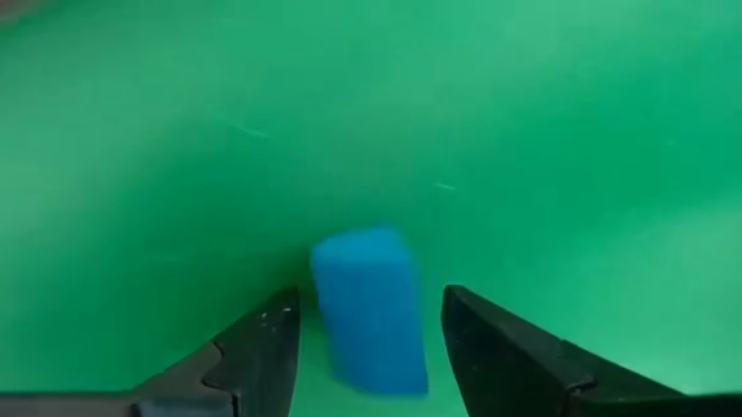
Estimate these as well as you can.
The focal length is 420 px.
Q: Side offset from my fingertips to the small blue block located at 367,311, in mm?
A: Left 2mm
